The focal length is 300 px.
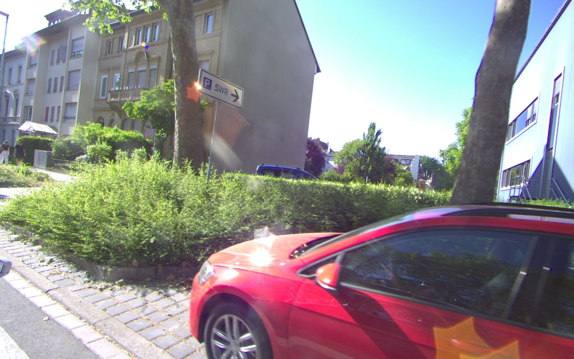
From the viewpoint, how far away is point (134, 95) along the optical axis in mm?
20501

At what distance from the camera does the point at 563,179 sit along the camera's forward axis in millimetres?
14093

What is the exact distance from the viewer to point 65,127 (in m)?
26.7

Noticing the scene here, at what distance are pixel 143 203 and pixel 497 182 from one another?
5.29 meters

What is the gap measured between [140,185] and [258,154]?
16.8 metres

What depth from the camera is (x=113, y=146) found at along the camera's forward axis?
18.8 metres

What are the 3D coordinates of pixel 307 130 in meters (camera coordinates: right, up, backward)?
(1.87, 5.29, -28.57)

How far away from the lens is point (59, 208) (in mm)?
4475

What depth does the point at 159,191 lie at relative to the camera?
17.8 feet

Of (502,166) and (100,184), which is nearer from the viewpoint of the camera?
(502,166)

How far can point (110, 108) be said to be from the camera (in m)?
22.2

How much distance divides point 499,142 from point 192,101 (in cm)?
601

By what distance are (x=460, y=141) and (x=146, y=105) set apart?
143ft

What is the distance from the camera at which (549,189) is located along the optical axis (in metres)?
15.7

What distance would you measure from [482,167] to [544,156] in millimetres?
17870

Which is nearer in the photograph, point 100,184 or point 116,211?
point 116,211

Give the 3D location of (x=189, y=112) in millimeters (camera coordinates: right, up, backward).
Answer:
(-2305, 1681, -6889)

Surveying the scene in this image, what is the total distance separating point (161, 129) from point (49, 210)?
1229cm

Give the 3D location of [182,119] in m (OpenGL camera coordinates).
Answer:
(-2.47, 1.52, -6.87)

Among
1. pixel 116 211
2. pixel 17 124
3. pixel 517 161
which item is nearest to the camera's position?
pixel 116 211

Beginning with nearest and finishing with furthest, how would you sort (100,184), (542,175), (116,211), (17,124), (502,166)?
(502,166) < (116,211) < (100,184) < (542,175) < (17,124)

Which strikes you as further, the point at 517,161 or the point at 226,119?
the point at 517,161

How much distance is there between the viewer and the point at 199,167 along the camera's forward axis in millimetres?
7114
